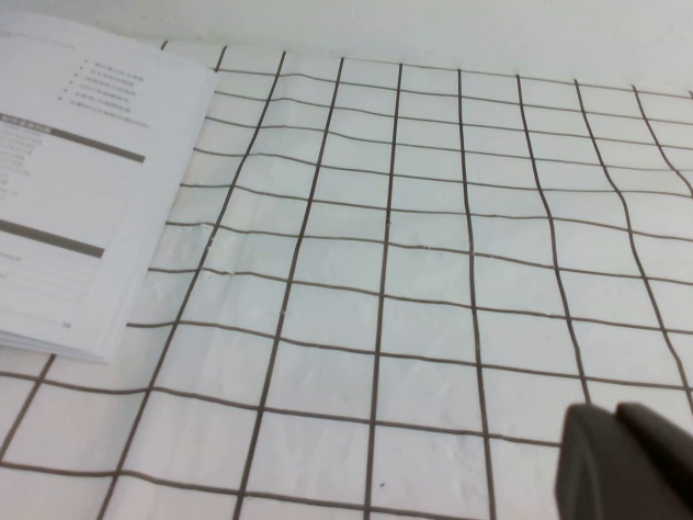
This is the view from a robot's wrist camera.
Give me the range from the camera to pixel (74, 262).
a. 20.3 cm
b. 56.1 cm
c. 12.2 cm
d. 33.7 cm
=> d. 33.7 cm
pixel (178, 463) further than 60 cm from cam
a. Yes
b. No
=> b. No
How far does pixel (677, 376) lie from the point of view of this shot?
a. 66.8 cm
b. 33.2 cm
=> b. 33.2 cm
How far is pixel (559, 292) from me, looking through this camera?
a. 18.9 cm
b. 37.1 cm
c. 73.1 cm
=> b. 37.1 cm
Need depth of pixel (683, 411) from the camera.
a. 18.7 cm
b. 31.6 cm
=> b. 31.6 cm
